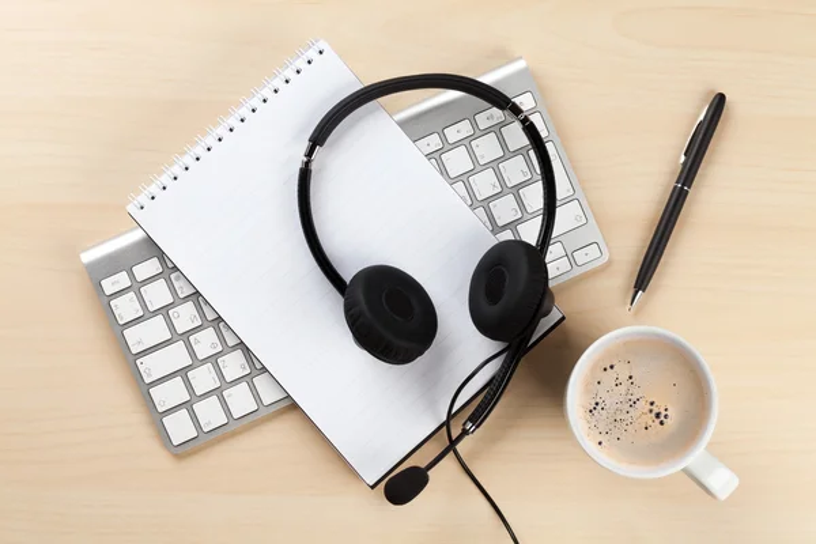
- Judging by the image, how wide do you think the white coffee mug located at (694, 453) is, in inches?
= 3.0
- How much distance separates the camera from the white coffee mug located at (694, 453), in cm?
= 58.3
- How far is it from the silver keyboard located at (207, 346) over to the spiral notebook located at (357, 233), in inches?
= 4.3
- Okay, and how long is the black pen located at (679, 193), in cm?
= 13.9
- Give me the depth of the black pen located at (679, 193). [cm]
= 64.8
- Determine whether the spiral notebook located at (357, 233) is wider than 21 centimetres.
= No.
